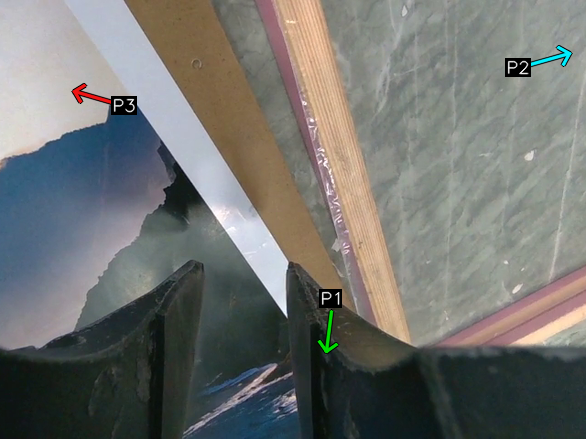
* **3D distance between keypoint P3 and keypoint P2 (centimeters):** 21.8
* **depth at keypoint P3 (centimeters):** 12.8
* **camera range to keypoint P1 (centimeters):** 7.1
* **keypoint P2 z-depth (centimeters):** 19.7
